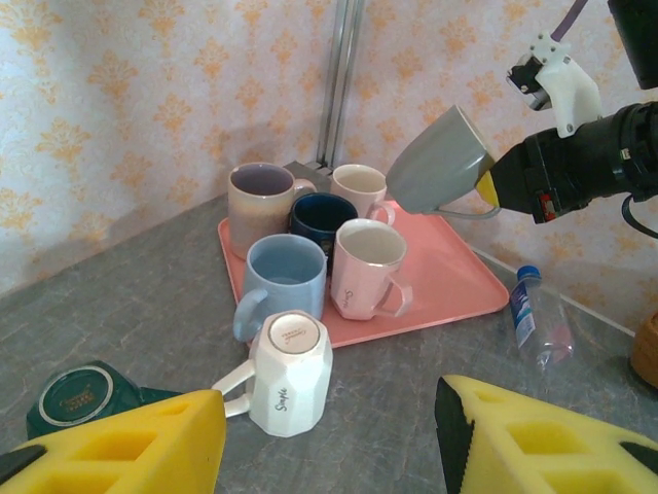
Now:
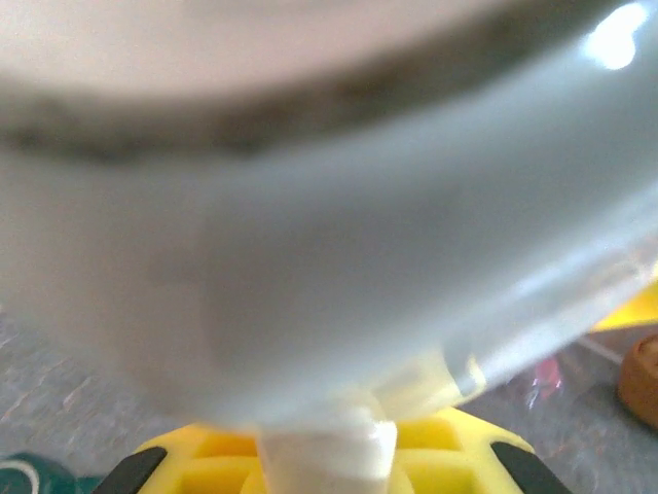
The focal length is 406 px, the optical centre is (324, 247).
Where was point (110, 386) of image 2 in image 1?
[159, 331]
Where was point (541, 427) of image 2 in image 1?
[552, 388]
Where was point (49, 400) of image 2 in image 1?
[109, 339]
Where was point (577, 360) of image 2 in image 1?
[593, 332]
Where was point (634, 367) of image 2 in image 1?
[647, 336]
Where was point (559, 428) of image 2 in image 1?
[570, 390]
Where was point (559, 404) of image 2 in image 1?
[572, 370]
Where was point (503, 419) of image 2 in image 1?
[515, 379]
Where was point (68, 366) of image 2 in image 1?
[123, 313]
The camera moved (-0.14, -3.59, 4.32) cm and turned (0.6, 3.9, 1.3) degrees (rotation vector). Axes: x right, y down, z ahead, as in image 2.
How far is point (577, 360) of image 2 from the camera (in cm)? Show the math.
Match in image 1: (593, 332)
Lens distortion: small
Corrected for the turn = (593, 332) rotated by (-0.6, -3.9, -1.3) degrees = (557, 327)
Parallax in y = 327 - 360 = -33 px
Pixels from centre = 327 - 247 = 80 px
Depth = (focal length * move down - pixels from centre * move ahead) / parallax = (406 * (-3.59) - 80 * 4.32) / (-33) = (-1457.54 - 345.6) / (-33) = -1803.14 / (-33) = 54.6 cm
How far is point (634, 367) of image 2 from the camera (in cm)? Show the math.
Match in image 1: (647, 336)
Lens distortion: small
Corrected for the turn = (647, 336) rotated by (-0.6, -3.9, -1.3) degrees = (607, 329)
Parallax in y = 329 - 367 = -38 px
Pixels from centre = 329 - 247 = 82 px
Depth = (focal length * move down - pixels from centre * move ahead) / parallax = (406 * (-3.59) - 82 * 4.32) / (-38) = (-1457.54 - 354.24) / (-38) = -1811.78 / (-38) = 47.7 cm
